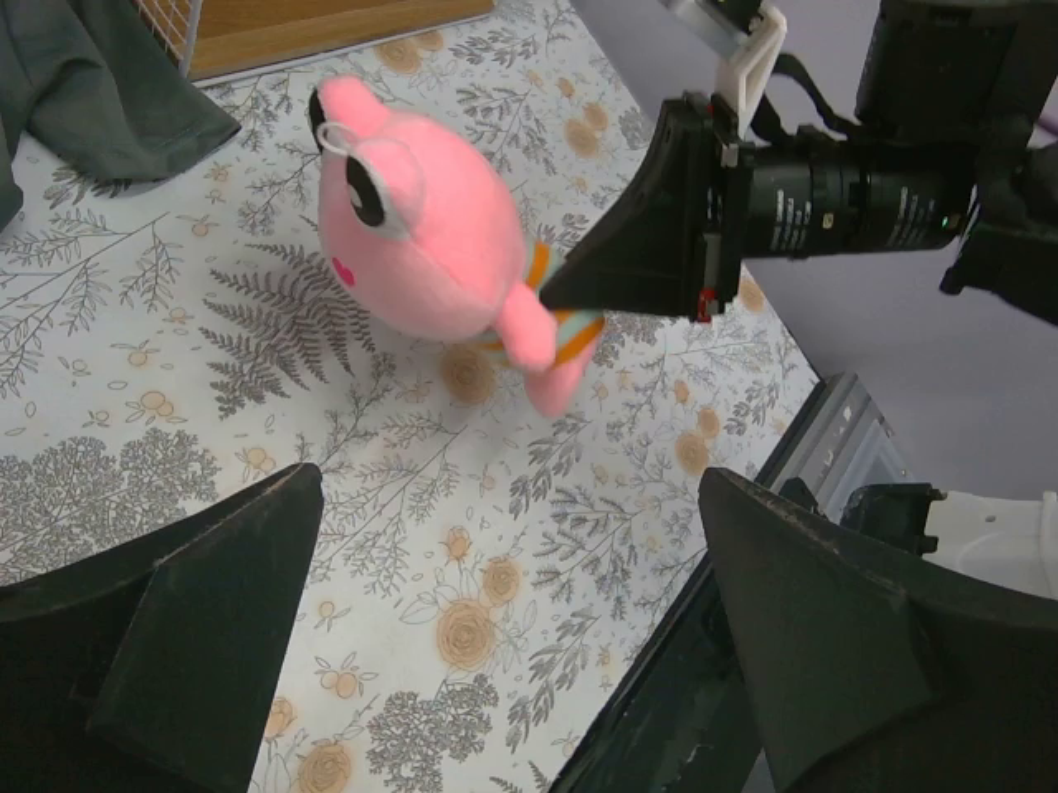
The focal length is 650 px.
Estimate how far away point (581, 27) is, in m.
0.647
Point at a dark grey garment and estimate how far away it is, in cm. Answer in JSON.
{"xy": [90, 83], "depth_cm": 33.6}
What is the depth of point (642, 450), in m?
0.525
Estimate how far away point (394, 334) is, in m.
0.430
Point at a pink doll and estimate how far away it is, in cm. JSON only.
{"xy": [420, 230], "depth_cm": 27.2}
